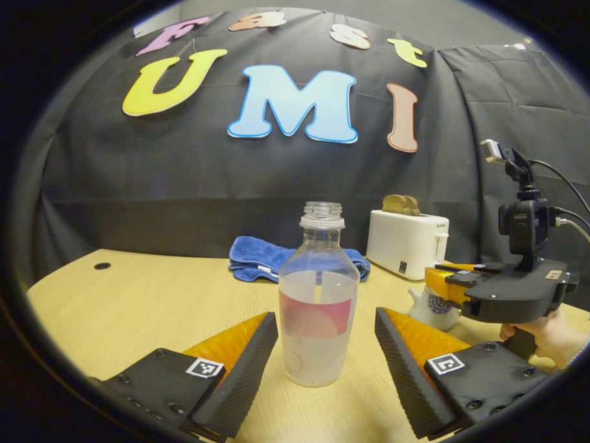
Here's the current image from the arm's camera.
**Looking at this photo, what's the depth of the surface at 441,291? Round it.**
20 cm

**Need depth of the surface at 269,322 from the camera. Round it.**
13 cm

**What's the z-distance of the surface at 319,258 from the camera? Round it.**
14 cm

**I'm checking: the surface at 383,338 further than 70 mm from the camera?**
Yep

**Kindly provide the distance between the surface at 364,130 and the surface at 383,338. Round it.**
63 cm

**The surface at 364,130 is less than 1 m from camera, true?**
Yep

